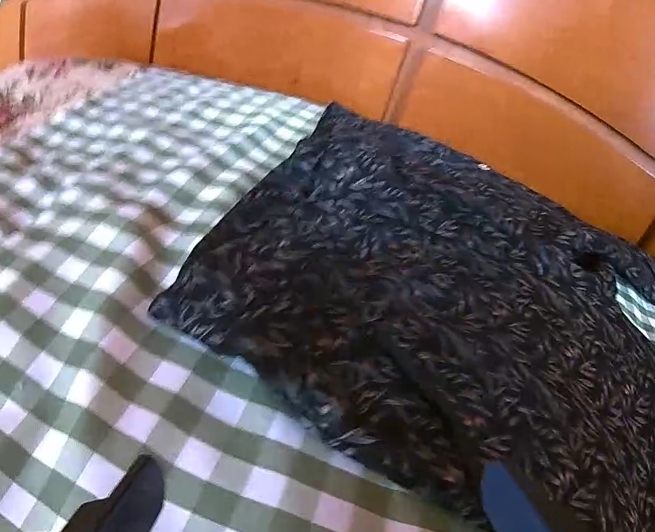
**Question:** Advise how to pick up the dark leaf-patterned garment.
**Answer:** Pinch an edge and lift gently.

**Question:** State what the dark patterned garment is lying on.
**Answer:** A green-and-white checked cloth.

**Question:** Out of pixel (390, 86) and pixel (432, 324), which is closer in?
**Answer:** pixel (432, 324)

**Question:** Range to pixel (435, 75)? A rough figure will do.
**Answer:** 48 cm

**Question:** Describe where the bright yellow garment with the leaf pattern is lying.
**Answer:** The leaf-patterned garment is black rather than bright yellow, and it lies on the checked cloth.

**Question:** how far the green-and-white checked bedspread at (38, 329) from pixel (432, 324)
A rough figure will do.
**Answer:** 21 cm

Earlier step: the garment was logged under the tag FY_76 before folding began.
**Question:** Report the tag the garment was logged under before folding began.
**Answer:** The garment was logged under the tag FY_76.

